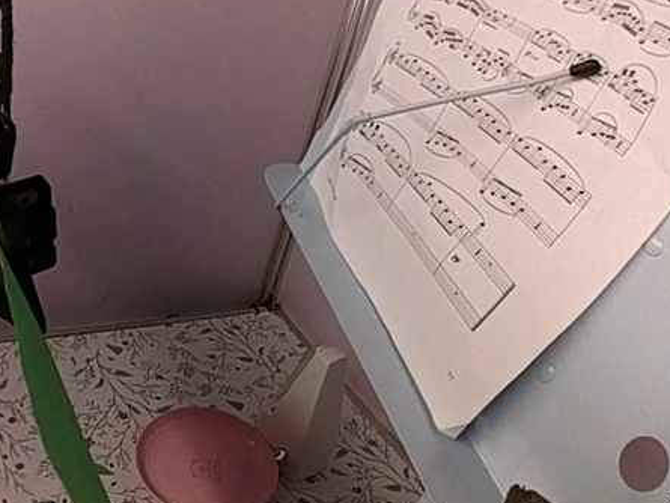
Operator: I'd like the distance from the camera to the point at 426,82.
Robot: ~25.6cm
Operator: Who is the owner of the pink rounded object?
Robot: The photo cannot show that.
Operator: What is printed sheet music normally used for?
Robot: It is normally used to show musicians which notes to play or sing.
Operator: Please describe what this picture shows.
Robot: The picture shows printed sheet music held on a light blue stand by a thin metal arm, with a pink rounded object and a white tapered object on a leaf-patterned surface below.
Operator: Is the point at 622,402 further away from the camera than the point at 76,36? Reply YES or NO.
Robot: NO
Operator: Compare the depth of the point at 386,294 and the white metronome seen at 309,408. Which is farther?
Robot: the white metronome seen at 309,408
